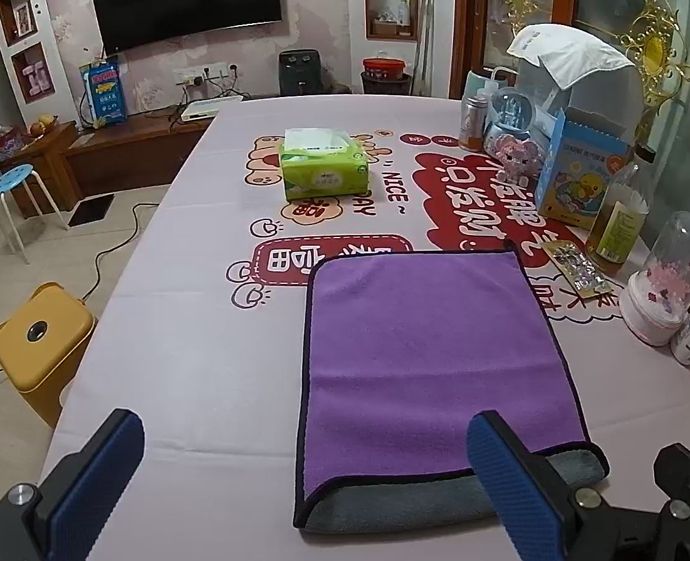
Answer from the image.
Question: Which sits closer to the camera, the point at <175, 489> or the point at <436, 135>, in this frame?
Answer: point at <175, 489>

Question: What's the distance between the point at <175, 489> and the point at <20, 445>? Report lengths in millimetres. A rough figure will do. Just the number.
Answer: 1264

Question: What's the front-to-back distance from the point at <331, 378> to the point at <267, 209>, relative to the camera? Report lengths in millimetres. A rough figure will do. Just the number.
Answer: 217

Question: How much distance separates the camera from the point at <142, 407>? Report lengths in millimetres. A rough figure will do. Just the number.
Answer: 345

Question: checking depth order, the point at <20, 445> or the point at <507, 231> nearer the camera?
Answer: point at <507, 231>

Question: Can you estimate how far the point at <331, 378> is from the point at <267, 209>? Report lengths in millimetres. A rough figure will do. Just the number.
Answer: 319

